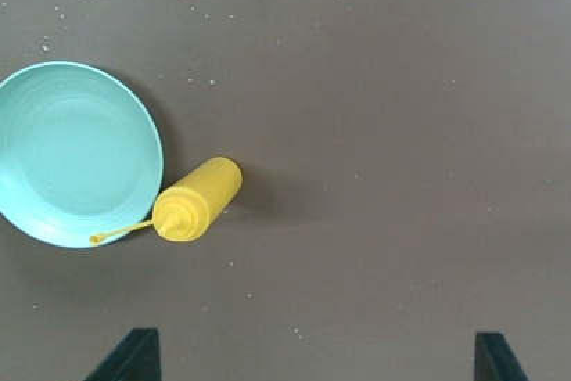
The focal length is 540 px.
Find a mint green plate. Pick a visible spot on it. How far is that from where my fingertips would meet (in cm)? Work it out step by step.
Where the fingertips would meet: at (323, 344), depth ≈ 16.4 cm
Mint green plate: at (69, 157), depth ≈ 57.7 cm
Forward = object depth - fingertip depth = 57.7 - 16.4 = 41.3 cm
Right of the fingertips ≈ -30.1 cm
Down from the fingertips ≈ -5.1 cm
Straight-line distance = sqrt(forward^2 + right^2 + down^2) = sqrt(41.3^2 + (-30.1)^2 + (-5.1)^2) = 51.4 cm
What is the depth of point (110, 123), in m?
0.569
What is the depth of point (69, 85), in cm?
55.7
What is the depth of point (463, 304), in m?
0.606
